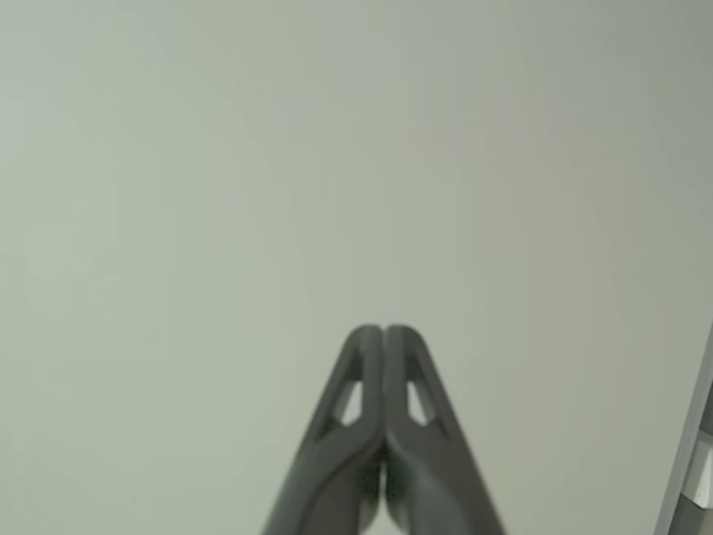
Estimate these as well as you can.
range to the point at x=639, y=79 (cm): 61.7
dist the point at x=200, y=247 to the point at x=79, y=483 (cm): 37.4
range the point at x=195, y=27 to the point at x=549, y=309 (cm): 47.4
the point at x=549, y=309 depth value (cm): 70.8
depth difference (the point at x=79, y=483 farther than the point at x=323, y=240) (cm): 11.9
